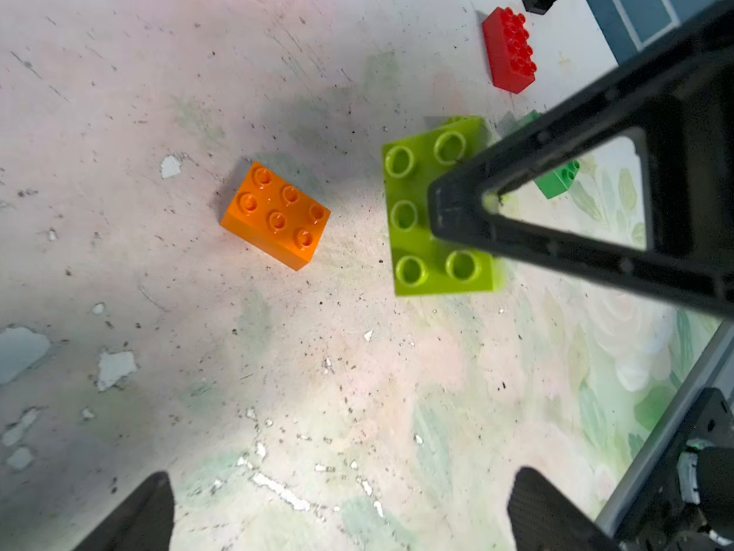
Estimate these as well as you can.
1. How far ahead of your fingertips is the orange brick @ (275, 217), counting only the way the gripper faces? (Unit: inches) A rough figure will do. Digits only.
5
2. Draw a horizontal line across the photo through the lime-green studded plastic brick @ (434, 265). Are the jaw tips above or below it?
below
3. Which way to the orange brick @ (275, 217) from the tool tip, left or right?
left
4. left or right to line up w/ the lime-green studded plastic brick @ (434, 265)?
right
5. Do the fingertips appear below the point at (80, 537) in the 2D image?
no
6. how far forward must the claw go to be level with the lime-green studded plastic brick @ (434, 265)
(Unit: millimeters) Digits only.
38
